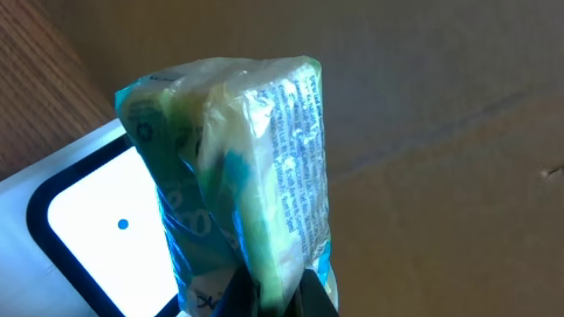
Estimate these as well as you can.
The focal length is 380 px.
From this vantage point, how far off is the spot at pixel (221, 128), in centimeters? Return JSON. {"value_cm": 7.0}
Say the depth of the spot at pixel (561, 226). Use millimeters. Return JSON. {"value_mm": 199}
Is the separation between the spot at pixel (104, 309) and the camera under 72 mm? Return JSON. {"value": false}
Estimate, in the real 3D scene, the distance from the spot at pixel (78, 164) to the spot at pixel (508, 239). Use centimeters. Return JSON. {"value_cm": 21.9}
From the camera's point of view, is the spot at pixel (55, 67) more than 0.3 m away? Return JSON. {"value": false}
